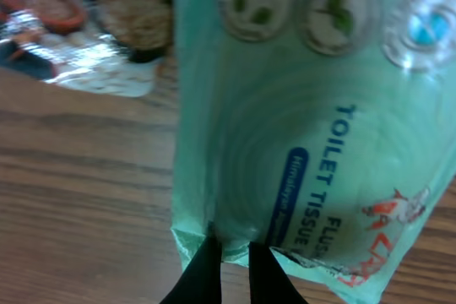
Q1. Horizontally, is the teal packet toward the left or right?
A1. right

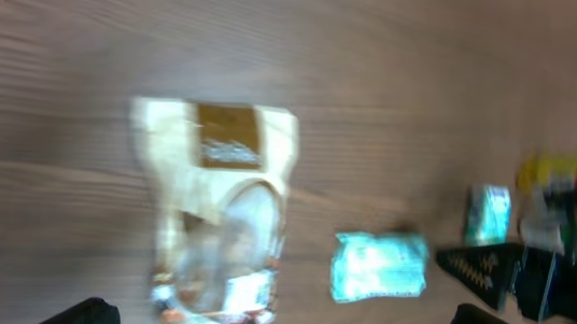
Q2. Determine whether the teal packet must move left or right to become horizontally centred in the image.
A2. left

